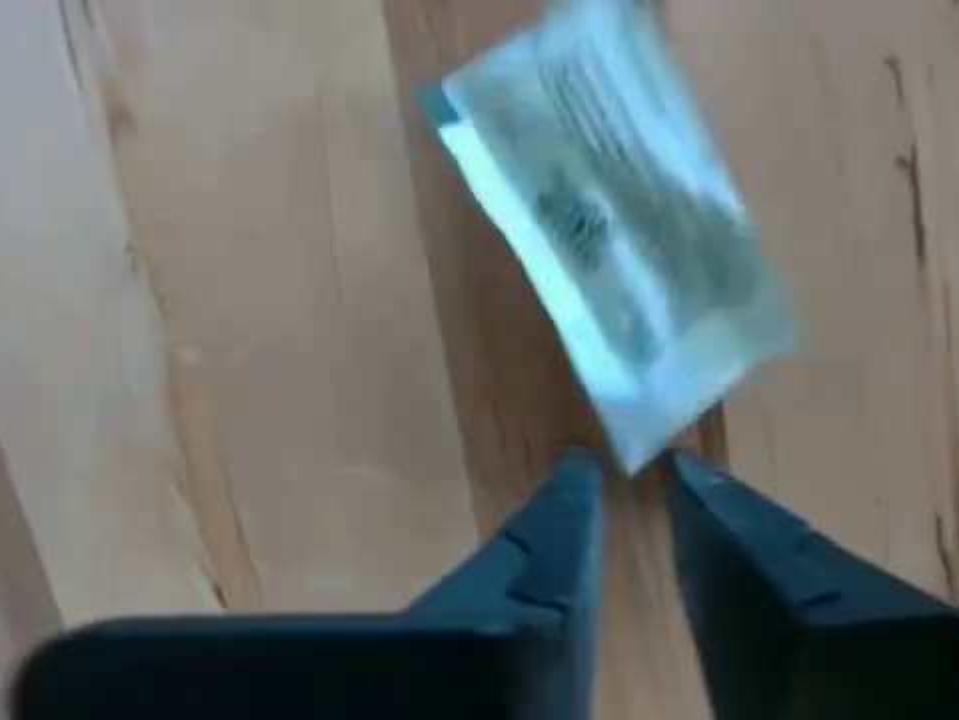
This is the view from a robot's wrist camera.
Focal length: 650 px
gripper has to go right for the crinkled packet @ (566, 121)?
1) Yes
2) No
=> 2) No
